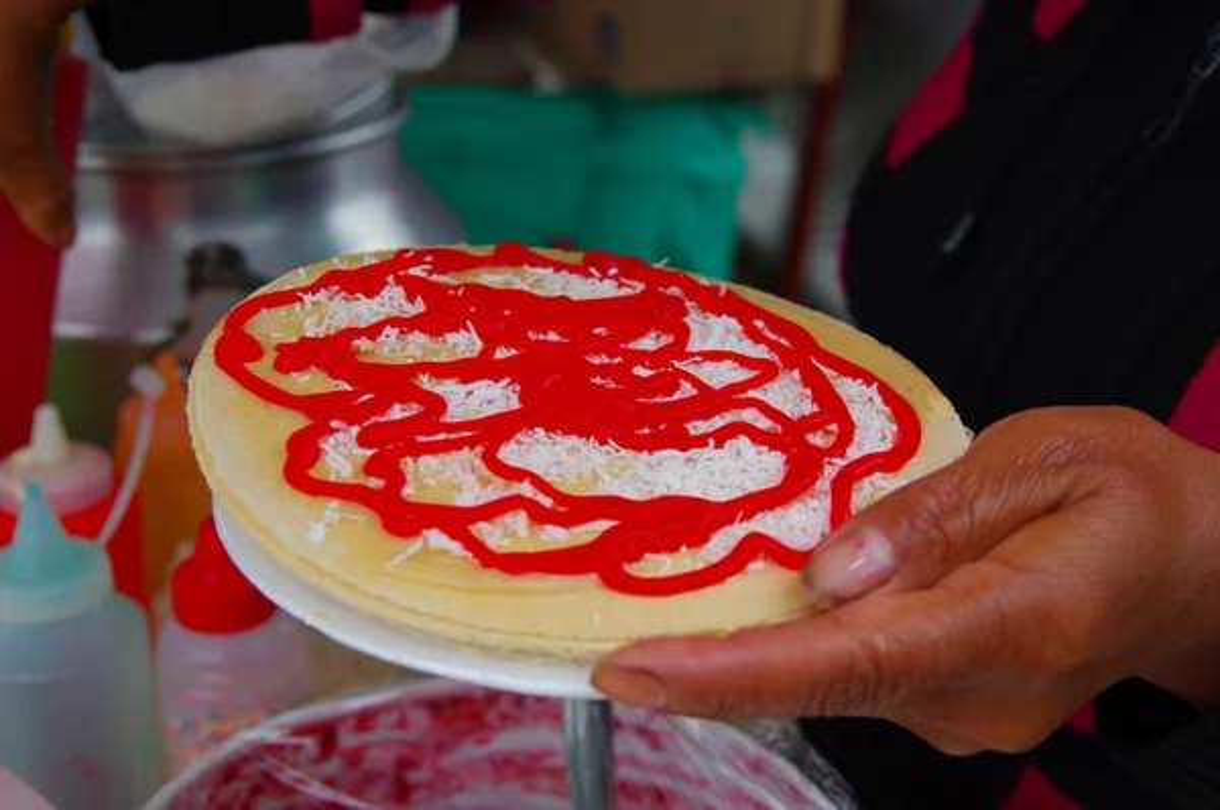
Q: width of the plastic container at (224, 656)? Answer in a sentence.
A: The breadth of the plastic container at (224, 656) is about 4 centimeters.
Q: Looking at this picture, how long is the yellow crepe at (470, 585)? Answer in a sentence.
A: End to end, the yellow crepe at (470, 585) spans about 16 centimeters.
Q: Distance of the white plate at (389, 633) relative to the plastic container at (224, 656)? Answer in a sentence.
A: A straight line from the plastic container at (224, 656) to the white plate at (389, 633) would be 15 centimeters long.
